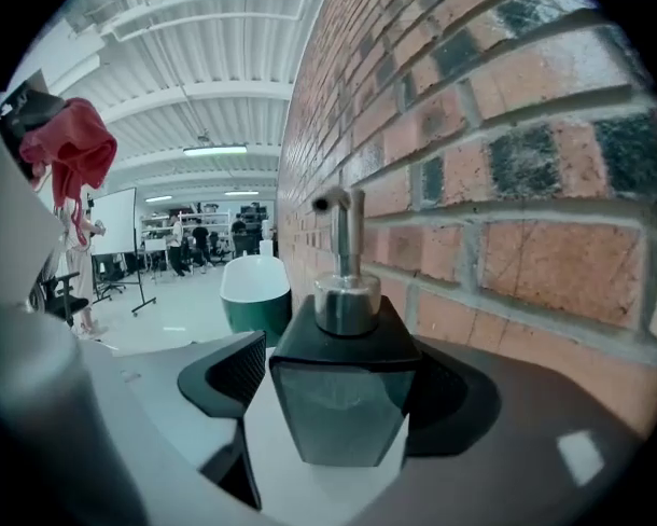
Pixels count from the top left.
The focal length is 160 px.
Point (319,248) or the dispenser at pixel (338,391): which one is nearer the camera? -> The dispenser at pixel (338,391)
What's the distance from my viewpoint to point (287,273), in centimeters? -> 158.4 centimeters
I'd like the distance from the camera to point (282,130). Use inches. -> 97.6 inches
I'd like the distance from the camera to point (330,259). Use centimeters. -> 39.4 centimeters
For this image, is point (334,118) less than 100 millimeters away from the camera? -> No
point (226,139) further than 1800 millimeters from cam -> Yes
